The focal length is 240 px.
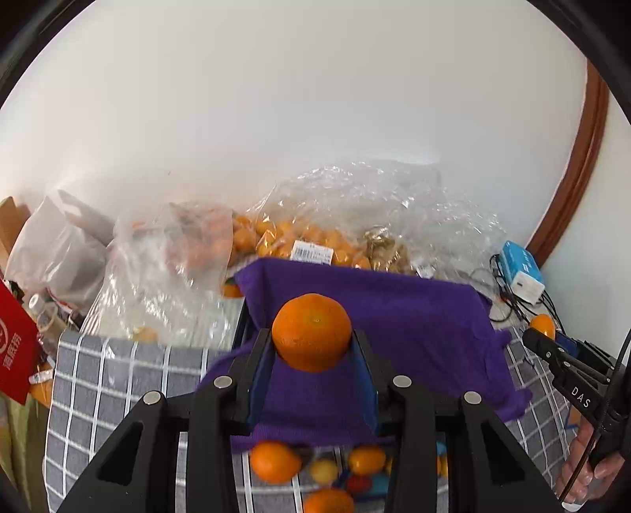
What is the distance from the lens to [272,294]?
0.974 ft

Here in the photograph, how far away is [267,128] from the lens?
12.20 inches

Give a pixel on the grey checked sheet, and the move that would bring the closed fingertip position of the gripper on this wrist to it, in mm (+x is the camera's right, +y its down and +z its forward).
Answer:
(118, 379), offset (-209, 80, 48)

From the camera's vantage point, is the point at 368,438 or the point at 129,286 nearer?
the point at 368,438

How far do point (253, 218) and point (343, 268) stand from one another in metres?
0.151

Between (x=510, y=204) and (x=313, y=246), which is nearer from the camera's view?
(x=313, y=246)

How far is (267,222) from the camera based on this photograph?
341 mm

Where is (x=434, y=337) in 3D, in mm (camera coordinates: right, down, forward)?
(163, 86, 288)

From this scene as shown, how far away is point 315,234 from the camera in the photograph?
0.353 metres

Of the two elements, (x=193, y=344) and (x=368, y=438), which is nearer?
(x=368, y=438)

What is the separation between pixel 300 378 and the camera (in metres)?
0.228

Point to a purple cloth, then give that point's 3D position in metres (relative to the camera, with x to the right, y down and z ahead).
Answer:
(414, 331), at (0.132, 0.077, 0.292)

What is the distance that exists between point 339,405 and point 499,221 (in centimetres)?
53.6

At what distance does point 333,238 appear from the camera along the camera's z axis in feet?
1.163

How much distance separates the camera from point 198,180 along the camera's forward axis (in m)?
0.350

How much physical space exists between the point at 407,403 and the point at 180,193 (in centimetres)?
43.3

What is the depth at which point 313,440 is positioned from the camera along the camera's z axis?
0.530 feet

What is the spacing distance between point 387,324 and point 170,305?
0.266m

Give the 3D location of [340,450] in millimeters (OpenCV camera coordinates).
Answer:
(25, 165, 181)
